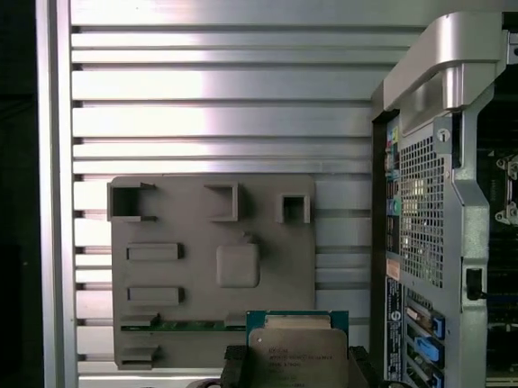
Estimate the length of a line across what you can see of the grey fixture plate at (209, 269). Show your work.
Physical size ≈ 21.6 cm
Edges: (113, 273), (314, 268)
Apparent size = sqrt((314 - 113)^2 + (273 - 268)^2) = 201 px
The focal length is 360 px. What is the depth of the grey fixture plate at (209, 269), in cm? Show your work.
Depth = focal length * physical size / apparent size = 360 * 21.6 / 201 = 38.7 cm
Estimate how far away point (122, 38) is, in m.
0.382
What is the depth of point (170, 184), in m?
0.382
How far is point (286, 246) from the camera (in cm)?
38.5
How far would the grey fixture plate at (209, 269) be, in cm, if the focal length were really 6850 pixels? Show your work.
Depth = focal length * physical size / apparent size = 6850 * 21.6 / 201 = 736.1 cm
